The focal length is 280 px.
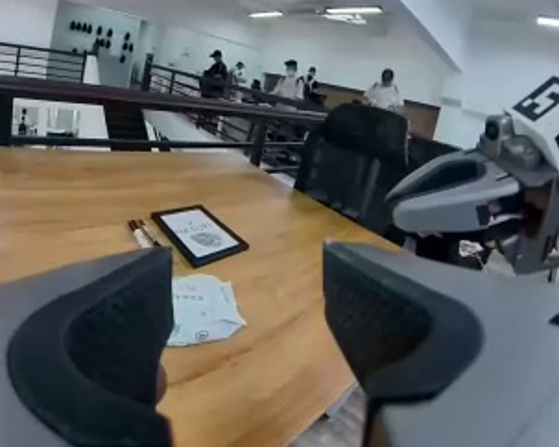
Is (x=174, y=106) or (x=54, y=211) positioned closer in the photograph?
(x=54, y=211)

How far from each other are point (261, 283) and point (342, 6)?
6470 millimetres

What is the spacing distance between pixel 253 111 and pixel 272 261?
1032 millimetres

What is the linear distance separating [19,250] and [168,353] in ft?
1.140

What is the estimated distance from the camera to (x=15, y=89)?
0.650 meters

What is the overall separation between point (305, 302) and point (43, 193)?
690mm

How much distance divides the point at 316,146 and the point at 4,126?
123.1 centimetres

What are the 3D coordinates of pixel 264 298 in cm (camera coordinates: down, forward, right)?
(14.9, 58.0, -2.8)

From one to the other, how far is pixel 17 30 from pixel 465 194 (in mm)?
7504

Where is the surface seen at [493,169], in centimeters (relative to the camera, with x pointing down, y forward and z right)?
(-3.2, 20.3, 17.7)

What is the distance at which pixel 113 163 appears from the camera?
871 millimetres

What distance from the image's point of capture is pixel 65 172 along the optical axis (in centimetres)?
71.1

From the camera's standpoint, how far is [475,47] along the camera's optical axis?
427.3 centimetres

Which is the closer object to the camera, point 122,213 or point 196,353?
point 196,353

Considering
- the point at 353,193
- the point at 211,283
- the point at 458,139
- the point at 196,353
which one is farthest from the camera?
the point at 458,139

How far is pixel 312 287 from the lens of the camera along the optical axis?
0.651m

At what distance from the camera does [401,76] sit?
5363 mm

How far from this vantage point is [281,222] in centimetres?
87.4

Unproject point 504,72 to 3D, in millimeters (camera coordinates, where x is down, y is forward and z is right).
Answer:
(-2479, 4136, 4520)

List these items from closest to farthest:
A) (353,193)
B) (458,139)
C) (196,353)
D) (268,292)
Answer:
(196,353), (268,292), (353,193), (458,139)

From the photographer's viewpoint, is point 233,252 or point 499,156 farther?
point 233,252

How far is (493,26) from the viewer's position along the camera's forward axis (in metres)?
3.891

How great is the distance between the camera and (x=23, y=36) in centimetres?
353.3
